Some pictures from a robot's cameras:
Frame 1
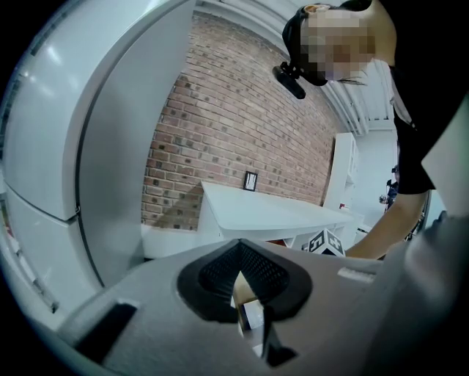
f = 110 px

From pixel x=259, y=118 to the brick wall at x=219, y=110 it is thirty-four centimetres.
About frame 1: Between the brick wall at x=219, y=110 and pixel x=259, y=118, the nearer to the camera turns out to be the brick wall at x=219, y=110.
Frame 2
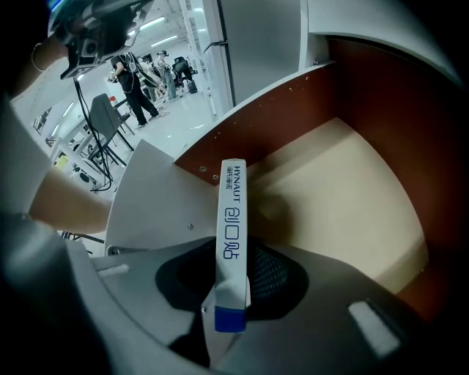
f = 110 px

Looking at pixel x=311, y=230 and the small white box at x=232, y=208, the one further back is pixel x=311, y=230.
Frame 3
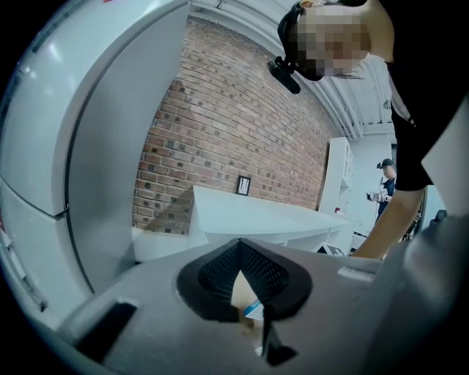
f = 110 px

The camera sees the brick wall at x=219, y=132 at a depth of seventy-six centimetres.
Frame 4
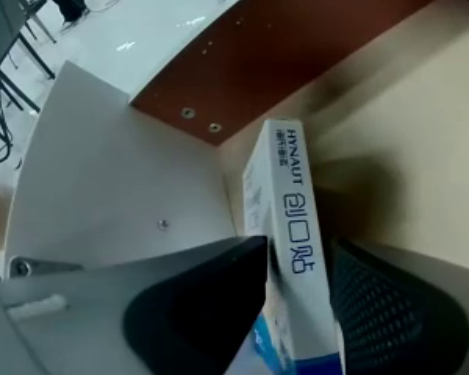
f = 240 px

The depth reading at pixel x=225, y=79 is seventeen centimetres.
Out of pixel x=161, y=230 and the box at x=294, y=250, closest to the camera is the box at x=294, y=250.
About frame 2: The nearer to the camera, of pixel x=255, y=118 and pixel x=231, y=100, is pixel x=255, y=118.
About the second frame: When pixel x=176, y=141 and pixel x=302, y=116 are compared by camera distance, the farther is pixel x=176, y=141.
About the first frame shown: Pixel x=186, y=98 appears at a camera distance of sixty centimetres.
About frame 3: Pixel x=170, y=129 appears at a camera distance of sixty-two centimetres.
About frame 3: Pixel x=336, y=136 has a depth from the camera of one hundred seventy centimetres.
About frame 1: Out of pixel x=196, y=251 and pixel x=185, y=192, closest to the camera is pixel x=196, y=251.
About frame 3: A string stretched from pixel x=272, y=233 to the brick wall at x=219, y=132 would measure seventy-four centimetres.
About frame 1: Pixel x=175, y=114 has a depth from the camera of sixty centimetres.
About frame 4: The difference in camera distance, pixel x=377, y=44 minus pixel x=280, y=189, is four centimetres.
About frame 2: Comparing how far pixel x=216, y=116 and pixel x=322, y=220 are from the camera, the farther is pixel x=216, y=116.
